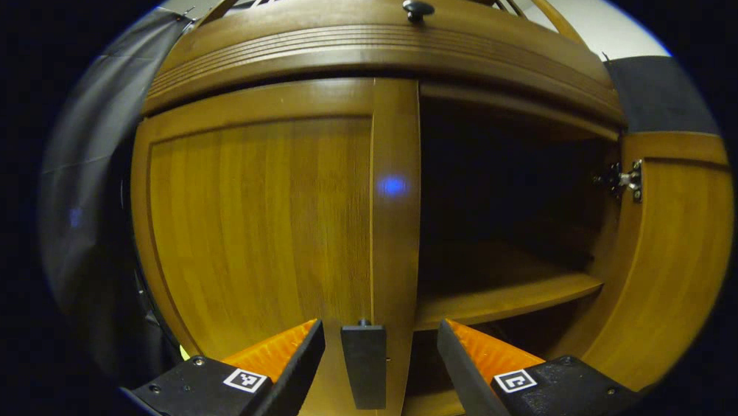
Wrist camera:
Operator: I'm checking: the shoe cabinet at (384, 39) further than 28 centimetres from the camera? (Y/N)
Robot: N.
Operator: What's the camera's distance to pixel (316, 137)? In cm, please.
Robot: 15.3 centimetres.
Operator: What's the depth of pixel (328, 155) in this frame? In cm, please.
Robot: 15.6 centimetres.
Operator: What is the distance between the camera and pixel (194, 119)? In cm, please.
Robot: 14.9 centimetres.
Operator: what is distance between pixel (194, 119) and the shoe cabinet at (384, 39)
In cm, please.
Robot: 17.2 centimetres.
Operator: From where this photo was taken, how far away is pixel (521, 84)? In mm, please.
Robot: 136 millimetres.
